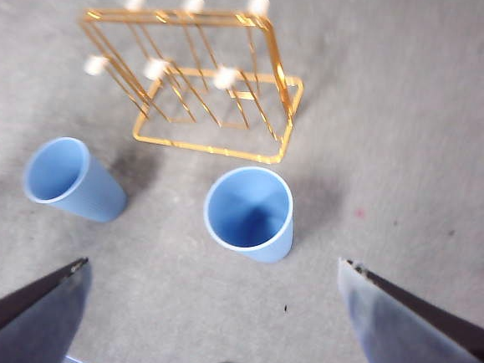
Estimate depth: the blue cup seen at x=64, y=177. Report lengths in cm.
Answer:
About 49.1cm.
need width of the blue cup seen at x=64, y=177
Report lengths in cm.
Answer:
About 7.7cm.
